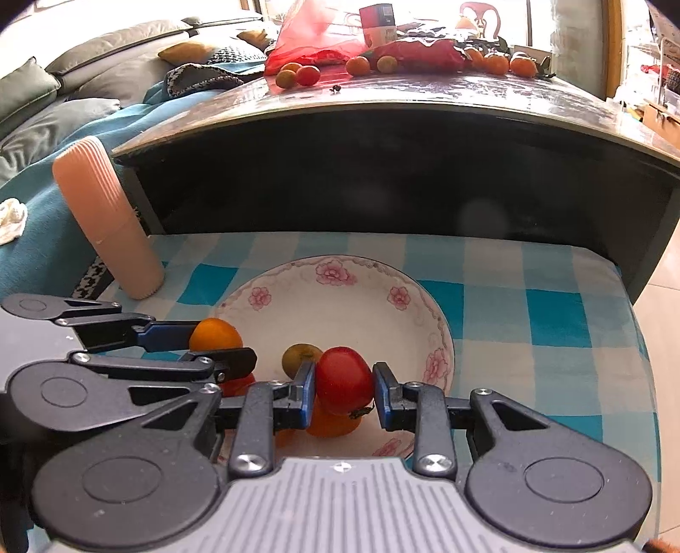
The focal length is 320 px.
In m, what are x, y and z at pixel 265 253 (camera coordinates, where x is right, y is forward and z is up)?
(-0.077, 0.317, 0.043)

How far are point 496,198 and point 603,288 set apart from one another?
130 mm

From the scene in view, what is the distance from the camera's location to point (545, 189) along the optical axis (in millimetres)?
211

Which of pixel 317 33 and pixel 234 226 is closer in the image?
pixel 234 226

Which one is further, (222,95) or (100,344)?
(222,95)

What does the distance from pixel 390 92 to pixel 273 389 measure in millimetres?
236

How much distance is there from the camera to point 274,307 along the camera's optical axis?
25.0 centimetres

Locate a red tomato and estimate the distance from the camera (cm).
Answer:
(345, 378), 12.7 cm

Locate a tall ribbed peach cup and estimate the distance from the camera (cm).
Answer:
(108, 224), 23.1 cm

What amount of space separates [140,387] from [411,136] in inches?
9.05

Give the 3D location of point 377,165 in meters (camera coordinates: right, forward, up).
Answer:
(0.030, 0.242, 0.106)

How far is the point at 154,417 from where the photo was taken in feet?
0.222

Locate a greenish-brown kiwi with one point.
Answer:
(298, 355)

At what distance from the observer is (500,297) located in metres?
0.232

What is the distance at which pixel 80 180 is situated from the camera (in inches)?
7.56

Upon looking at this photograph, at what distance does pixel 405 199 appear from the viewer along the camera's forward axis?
261 mm

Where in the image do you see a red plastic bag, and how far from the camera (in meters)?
(315, 38), 0.485 meters

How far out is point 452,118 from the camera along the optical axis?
0.619ft

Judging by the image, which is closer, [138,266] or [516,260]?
[516,260]

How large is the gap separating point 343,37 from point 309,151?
1.509 ft

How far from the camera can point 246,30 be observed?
116.4cm

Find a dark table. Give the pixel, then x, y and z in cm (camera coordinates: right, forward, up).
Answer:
(425, 98), at (6.2, 19.2, 14.4)
